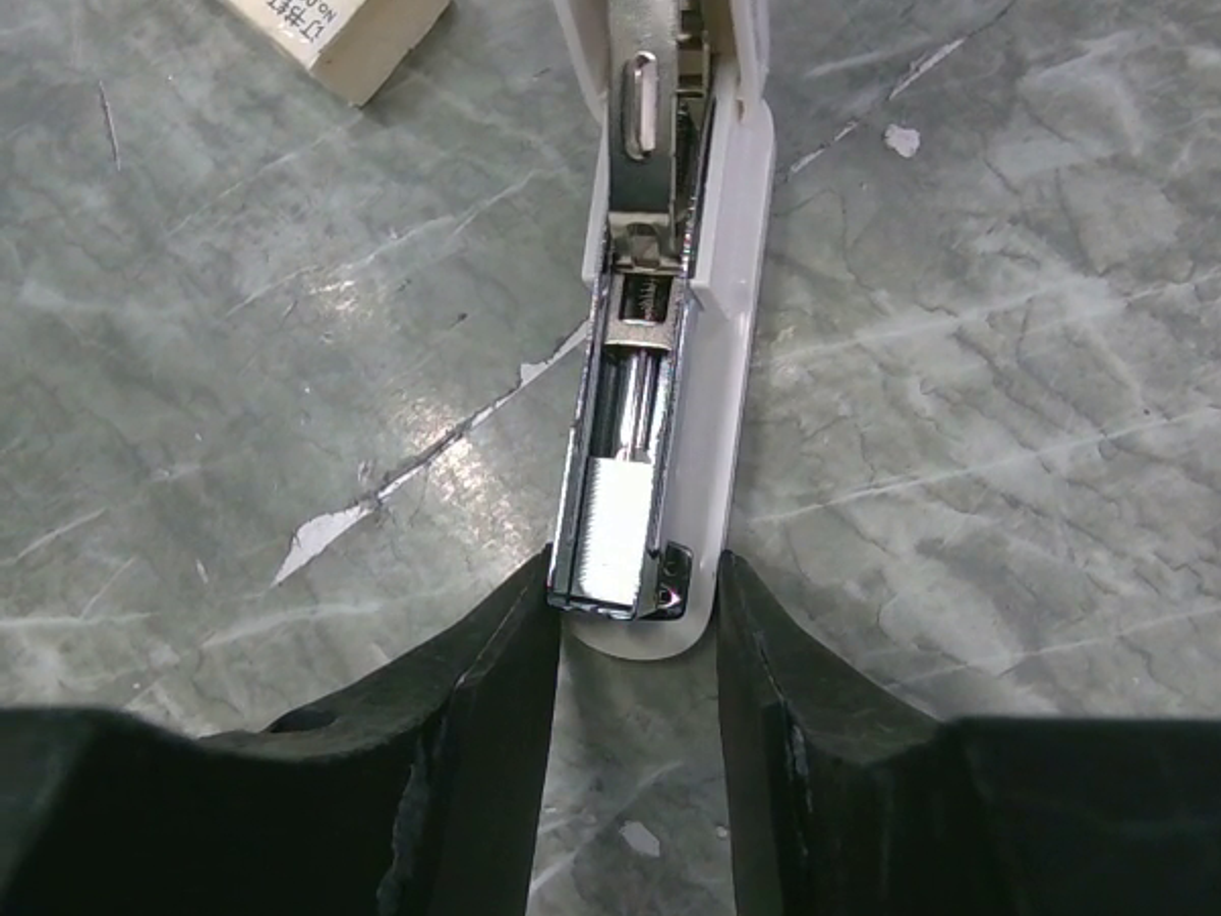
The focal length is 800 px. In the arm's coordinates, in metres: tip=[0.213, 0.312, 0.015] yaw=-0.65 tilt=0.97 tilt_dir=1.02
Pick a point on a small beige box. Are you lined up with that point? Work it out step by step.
Small beige box: at (351, 39)
Spot straight below the gripper: (637, 578)
Error right in the image ≈ -0.054 m
Error up in the image ≈ 0.102 m
Image right, in the arm's axes = (cos(yaw), sin(yaw)) = (cos(-0.65), sin(-0.65)) = (0.796, -0.605)
Image up, in the arm's axes = (-sin(yaw), cos(yaw)) = (0.605, 0.796)
Move = error right × image right + error up × image up = -0.054 × (0.796, -0.605) + 0.102 × (0.605, 0.796) = (0.019, 0.114) m
Target = tip + move = (0.213, 0.312) + (0.019, 0.114) = (0.232, 0.426) m
Length of the move = √(0.019² + 0.114²) = 0.116 m
Lined up (within 0.02 m)? 0.116 ≥ 0.02, so no
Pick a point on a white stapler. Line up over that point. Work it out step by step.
White stapler: at (672, 66)
Spot straight below the gripper: (637, 578)
Error right in the image ≈ 0.013 m
Error up in the image ≈ 0.071 m
Image right, in the arm's axes = (cos(yaw), sin(yaw)) = (cos(-0.65), sin(-0.65)) = (0.796, -0.605)
Image up, in the arm's axes = (-sin(yaw), cos(yaw)) = (0.605, 0.796)
Move = error right × image right + error up × image up = 0.013 × (0.796, -0.605) + 0.071 × (0.605, 0.796) = (0.053, 0.049) m
Target = tip + move = (0.213, 0.312) + (0.053, 0.049) = (0.266, 0.361) m
Length of the move = √(0.053² + 0.049²) = 0.072 m
Lined up to begin with (within 0.02 m)? 0.072 ≥ 0.02, so no
